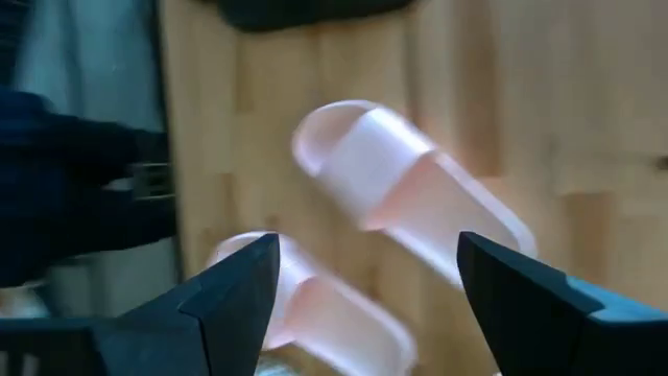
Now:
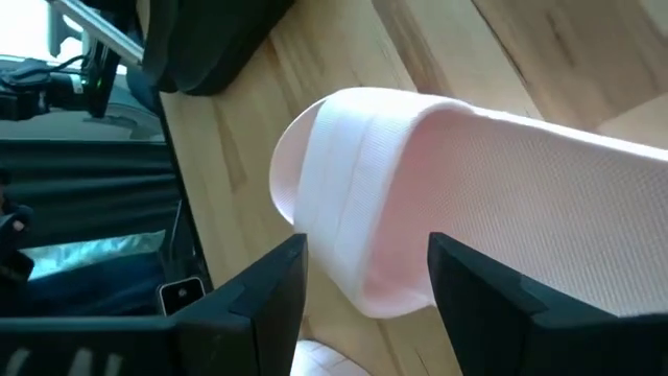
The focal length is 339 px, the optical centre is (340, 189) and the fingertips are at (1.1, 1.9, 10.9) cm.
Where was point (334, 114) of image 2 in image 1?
[379, 126]
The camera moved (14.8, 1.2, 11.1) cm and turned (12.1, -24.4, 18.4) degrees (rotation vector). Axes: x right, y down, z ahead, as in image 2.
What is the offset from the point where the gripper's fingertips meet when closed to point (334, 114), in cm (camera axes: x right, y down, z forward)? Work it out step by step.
In image 1: (379, 126)
Lens distortion: small
Corrected for the turn = (379, 126) rotated by (-12.1, 24.4, -18.4) degrees = (524, 159)
Parallax in x = 524 - 334 = 190 px
Pixels from centre = 524 - 340 = 184 px
Depth = (focal length · move right - pixels from centre · move ahead) / parallax = (339 · 14.8 - 184 · 11.1) / 190 = (5017.2 - 2042.4) / 190 = 2974.8 / 190 = 15.7 cm
Right of the camera = (x - centre x) · depth / focal length = (334 - 340) · 15.7 / 339 = -0.3 cm
Down from the camera = (y - centre y) · depth / focal length = (114 - 189) · 15.7 / 339 = -3.5 cm
From the fingertips = (right, down, depth) - fingertips = (-0.3, -3.5, 15.7) - (1.1, 1.9, 10.9) = (-1.4, -5.4, 4.8) cm
Is that point where the fingertips would close? no
